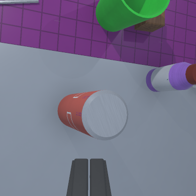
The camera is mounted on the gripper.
The straight-line distance between the point at column 123, row 156 and the bottle near column 177, row 77 is 6.3in.
The bottle near column 177, row 77 appears at a camera distance of 12.9in.
The direct distance between the point at column 113, row 106 and the can near column 95, row 113 works out to 0.9in.
The point at column 170, row 172 lies at a distance from the point at column 171, row 121 of about 3.9in.
Seen from the camera, the can near column 95, row 113 lies at a depth of 8.6in.
The nearer to the camera, of the point at column 113, row 106 and the point at column 54, row 88, is the point at column 113, row 106.
From the lens, the point at column 123, row 105 is about 9.0in away.
